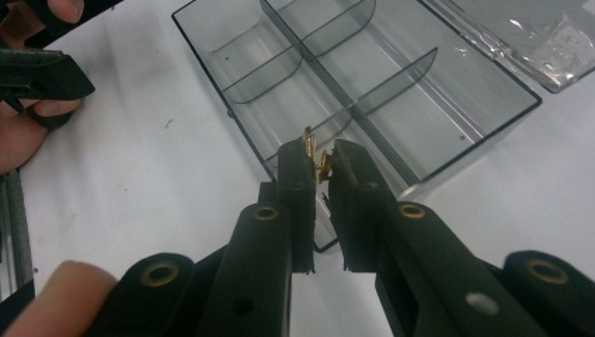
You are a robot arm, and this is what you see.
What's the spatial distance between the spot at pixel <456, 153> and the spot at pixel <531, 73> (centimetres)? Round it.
5 cm
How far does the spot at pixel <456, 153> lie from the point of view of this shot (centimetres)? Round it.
18 cm
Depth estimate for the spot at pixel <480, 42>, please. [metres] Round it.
0.15 m
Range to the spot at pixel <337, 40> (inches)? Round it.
8 in
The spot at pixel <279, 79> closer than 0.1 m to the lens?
no
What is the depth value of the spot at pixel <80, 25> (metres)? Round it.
0.29 m
